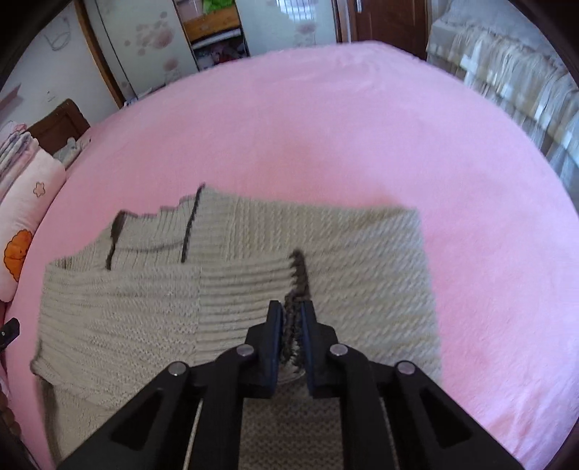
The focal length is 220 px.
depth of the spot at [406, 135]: 23.0 cm.
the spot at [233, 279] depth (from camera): 16.8 cm.
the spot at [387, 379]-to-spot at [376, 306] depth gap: 6.6 cm.
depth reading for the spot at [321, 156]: 23.2 cm.
